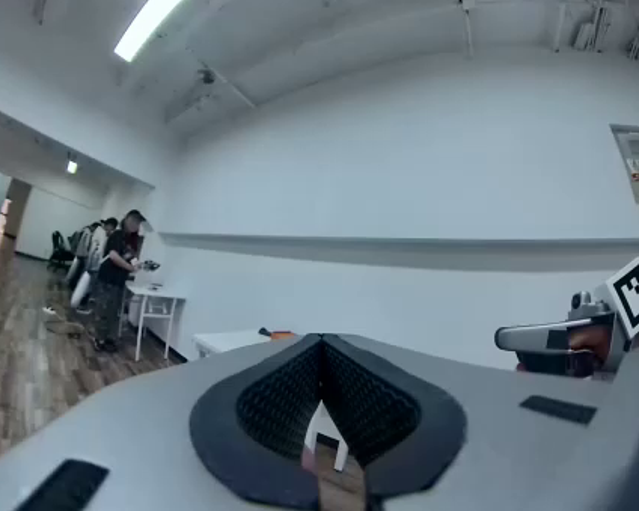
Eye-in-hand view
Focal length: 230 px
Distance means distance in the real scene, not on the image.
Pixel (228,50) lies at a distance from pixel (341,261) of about 246 cm.
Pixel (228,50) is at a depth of 173 cm.
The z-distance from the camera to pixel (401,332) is 135 cm.
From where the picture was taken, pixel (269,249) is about 198 cm away.
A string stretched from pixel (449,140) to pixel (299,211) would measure 118 cm.
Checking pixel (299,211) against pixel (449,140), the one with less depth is pixel (449,140).
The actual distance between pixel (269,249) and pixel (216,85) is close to 202 cm.
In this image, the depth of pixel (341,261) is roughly 163 cm.
